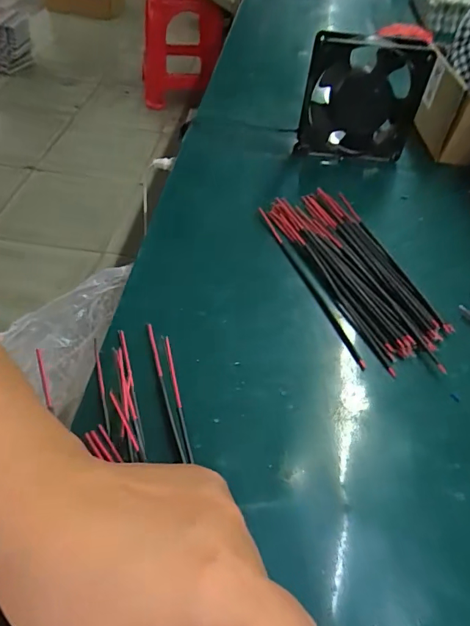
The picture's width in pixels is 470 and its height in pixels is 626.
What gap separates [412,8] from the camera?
0.906 meters

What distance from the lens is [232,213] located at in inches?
17.41

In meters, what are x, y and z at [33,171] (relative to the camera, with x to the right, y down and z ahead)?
(-0.721, -0.509, 1.566)

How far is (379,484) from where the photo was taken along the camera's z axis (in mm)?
277

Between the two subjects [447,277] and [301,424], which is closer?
[301,424]

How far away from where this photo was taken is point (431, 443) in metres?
0.299

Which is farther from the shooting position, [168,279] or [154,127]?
[154,127]

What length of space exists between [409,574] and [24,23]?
7.951 ft

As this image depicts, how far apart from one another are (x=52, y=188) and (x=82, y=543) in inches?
62.88

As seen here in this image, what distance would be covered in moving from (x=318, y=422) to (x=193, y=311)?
0.135m

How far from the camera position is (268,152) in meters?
0.497

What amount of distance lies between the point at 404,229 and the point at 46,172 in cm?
148.1

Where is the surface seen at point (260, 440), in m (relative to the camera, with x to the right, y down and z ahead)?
(0.017, 0.085, 0.291)

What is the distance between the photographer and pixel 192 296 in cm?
37.0

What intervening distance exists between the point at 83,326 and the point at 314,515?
326mm

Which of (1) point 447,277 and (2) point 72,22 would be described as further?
(2) point 72,22

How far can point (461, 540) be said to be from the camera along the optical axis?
0.261 metres

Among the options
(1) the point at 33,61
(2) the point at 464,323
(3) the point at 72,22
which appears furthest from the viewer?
(3) the point at 72,22

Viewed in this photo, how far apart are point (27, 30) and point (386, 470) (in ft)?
7.791

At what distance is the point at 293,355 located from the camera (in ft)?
1.097

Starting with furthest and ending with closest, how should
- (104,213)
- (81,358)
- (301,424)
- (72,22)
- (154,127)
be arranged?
(72,22), (154,127), (104,213), (81,358), (301,424)

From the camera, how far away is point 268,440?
0.292m

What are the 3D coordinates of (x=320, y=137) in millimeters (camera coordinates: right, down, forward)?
(98, -201, 500)
